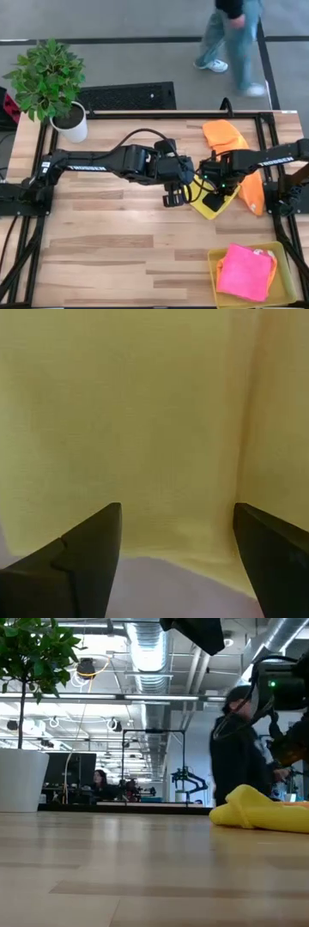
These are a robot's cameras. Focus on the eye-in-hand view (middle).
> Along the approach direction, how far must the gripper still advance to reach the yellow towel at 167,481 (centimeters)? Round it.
The fingertips would draw even with the yellow towel at 167,481 after a forward move of 2 centimeters.
